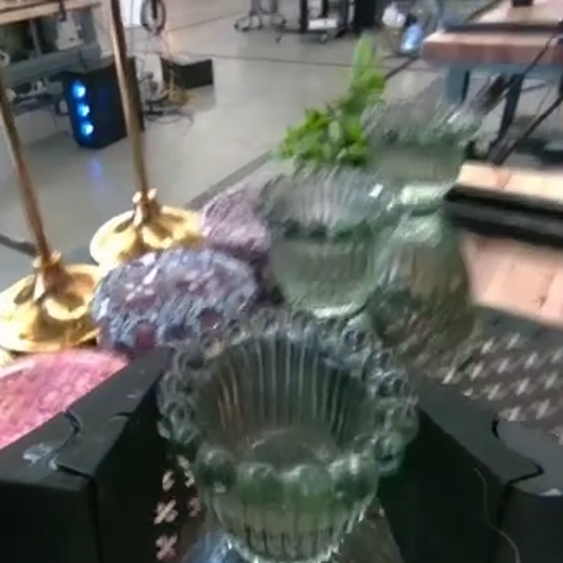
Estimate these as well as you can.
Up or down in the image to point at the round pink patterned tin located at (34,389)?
down
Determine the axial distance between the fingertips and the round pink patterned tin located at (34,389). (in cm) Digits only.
3.8
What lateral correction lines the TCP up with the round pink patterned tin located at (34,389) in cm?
6.5 left
